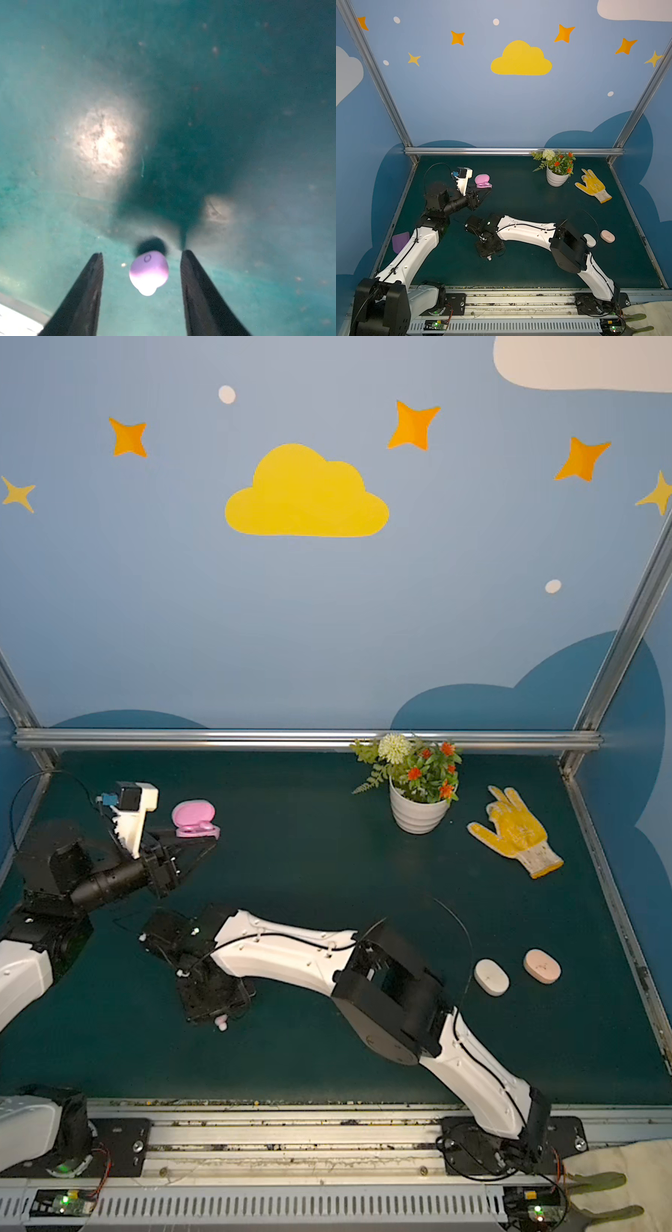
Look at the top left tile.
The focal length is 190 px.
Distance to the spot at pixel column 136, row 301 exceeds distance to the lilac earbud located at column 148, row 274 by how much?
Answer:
0.031 m.
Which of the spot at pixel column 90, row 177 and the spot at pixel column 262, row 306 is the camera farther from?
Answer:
The spot at pixel column 262, row 306.
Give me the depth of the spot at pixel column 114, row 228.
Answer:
0.103 m.
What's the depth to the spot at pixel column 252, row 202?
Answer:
0.094 m.
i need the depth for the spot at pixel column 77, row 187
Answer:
0.092 m.
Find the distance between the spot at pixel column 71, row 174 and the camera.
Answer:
0.088 m.
